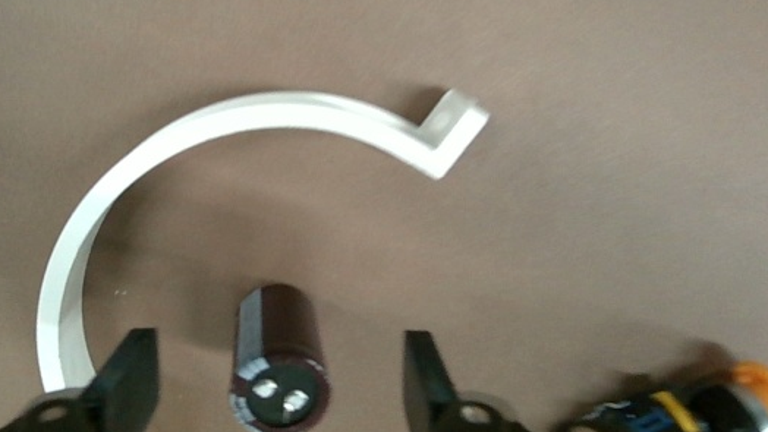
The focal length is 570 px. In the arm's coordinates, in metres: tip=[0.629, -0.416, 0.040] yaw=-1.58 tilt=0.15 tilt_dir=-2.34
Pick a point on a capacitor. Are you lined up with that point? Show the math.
Capacitor: at (277, 331)
Spot straight below the gripper: (279, 374)
Gap right in the picture ~ 0.001 m
Gap up in the picture ~ 0.007 m
Picture right, in the arm's axes = (cos(yaw), sin(yaw)) = (cos(-1.58), sin(-1.58)) = (-0.009, -1.000)
Picture up, in the arm's axes = (-sin(yaw), cos(yaw)) = (1.000, -0.009)
Move = gap right * picture right + gap up * picture up = 0.001 * (-0.009, -1.000) + 0.007 * (1.000, -0.009) = (0.007, -0.001) m
Target = tip + move = (0.629, -0.416) + (0.007, -0.001) = (0.636, -0.417) m
Length of the move = sqrt(0.007**2 + (-0.001)**2) = 0.007 m
Lined up (within 0.02 m)? 0.007 < 0.02, so yes
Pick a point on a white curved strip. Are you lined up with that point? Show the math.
White curved strip: at (267, 113)
Spot straight below the gripper: (279, 374)
Gap right in the picture ~ 0.000 m
Gap up in the picture ~ 0.074 m
Picture right, in the arm's axes = (cos(yaw), sin(yaw)) = (cos(-1.58), sin(-1.58)) = (-0.009, -1.000)
Picture up, in the arm's axes = (-sin(yaw), cos(yaw)) = (1.000, -0.009)
Move = gap right * picture right + gap up * picture up = 0.000 * (-0.009, -1.000) + 0.074 * (1.000, -0.009) = (0.074, -0.001) m
Target = tip + move = (0.629, -0.416) + (0.074, -0.001) = (0.703, -0.417) m
Length of the move = sqrt(0.074**2 + (-0.001)**2) = 0.074 m
Lined up (within 0.02 m)? 0.074 >= 0.02, so no
